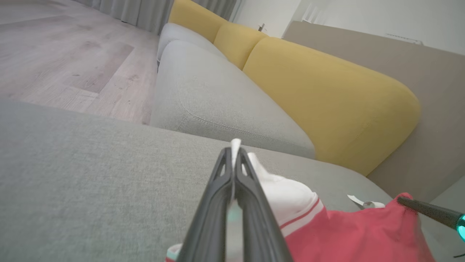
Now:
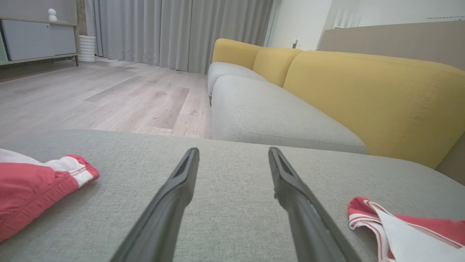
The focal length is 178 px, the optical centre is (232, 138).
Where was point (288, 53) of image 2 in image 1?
[253, 35]
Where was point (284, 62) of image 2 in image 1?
[247, 43]
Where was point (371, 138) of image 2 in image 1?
[320, 141]
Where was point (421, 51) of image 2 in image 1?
[376, 64]
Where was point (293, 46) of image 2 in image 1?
[259, 28]
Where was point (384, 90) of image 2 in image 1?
[342, 95]
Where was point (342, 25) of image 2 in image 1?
[309, 20]
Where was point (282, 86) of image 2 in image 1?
[242, 68]
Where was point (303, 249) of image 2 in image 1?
on the gripper
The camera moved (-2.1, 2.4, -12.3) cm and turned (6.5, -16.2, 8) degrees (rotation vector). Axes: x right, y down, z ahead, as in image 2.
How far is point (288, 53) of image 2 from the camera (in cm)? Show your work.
Same point in image 1: (253, 35)
Lens distortion: small
With the camera's turn undone = (253, 35) rotated by (-6.5, 16.2, -8) degrees = (290, 50)
Parallax in y = 50 - 53 = -3 px, too small to triangulate
Depth: about 164.1 cm
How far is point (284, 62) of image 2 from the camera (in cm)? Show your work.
Same point in image 1: (247, 43)
Lens distortion: small
With the camera's turn undone = (247, 43) rotated by (-6.5, 16.2, -8) degrees = (285, 59)
Parallax in y = 59 - 62 = -3 px, too small to triangulate
Depth: about 162.8 cm
